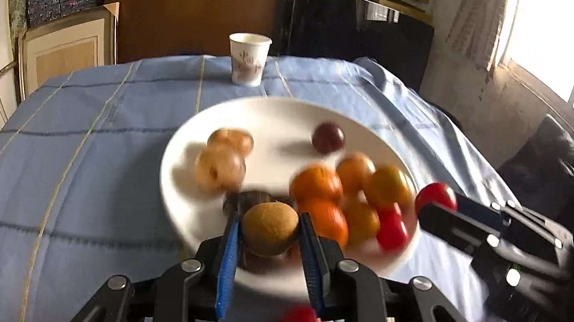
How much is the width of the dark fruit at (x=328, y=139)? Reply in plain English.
Looks like 0.038 meters.
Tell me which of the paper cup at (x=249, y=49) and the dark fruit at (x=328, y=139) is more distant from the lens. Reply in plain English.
That's the paper cup.
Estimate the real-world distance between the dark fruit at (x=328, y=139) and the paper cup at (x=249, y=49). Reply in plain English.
Around 0.214 meters.
